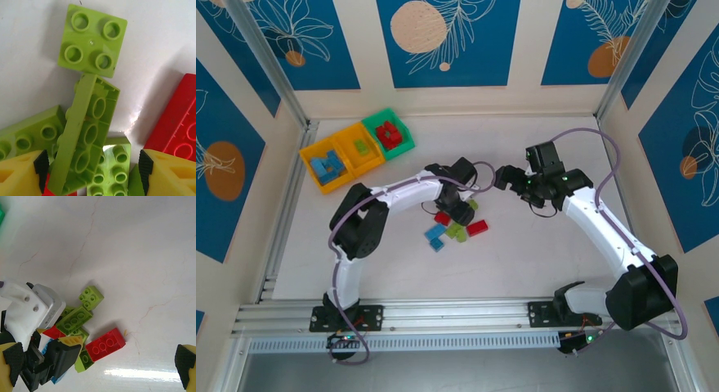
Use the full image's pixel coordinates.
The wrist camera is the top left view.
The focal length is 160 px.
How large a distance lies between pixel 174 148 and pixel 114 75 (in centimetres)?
6.2

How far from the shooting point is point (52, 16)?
0.309ft

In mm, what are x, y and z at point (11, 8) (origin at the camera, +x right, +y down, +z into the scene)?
(-50, -52, 90)

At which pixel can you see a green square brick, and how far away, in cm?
(92,40), 8.3 cm

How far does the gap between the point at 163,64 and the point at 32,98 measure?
3.60 inches

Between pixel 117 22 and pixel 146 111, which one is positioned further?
pixel 146 111

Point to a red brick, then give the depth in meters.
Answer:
[190,118], 0.102 meters

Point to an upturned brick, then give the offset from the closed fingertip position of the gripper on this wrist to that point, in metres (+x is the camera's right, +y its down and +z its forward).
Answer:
(88, 130), offset (-0.003, -0.016, 0.000)

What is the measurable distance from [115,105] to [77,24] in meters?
0.05

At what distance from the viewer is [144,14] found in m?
0.10

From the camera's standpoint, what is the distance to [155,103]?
11.8cm

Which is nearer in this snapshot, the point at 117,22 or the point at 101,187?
the point at 117,22

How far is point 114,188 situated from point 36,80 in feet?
0.32

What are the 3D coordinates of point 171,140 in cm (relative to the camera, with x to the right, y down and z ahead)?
(4.6, 2.7, 10.2)

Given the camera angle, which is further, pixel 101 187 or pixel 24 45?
pixel 101 187

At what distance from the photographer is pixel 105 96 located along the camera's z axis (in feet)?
0.32

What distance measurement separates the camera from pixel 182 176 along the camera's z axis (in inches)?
2.90

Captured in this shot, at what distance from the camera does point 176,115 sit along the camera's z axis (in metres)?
0.10

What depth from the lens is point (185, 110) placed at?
9.9cm

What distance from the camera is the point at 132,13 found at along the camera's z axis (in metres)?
0.10
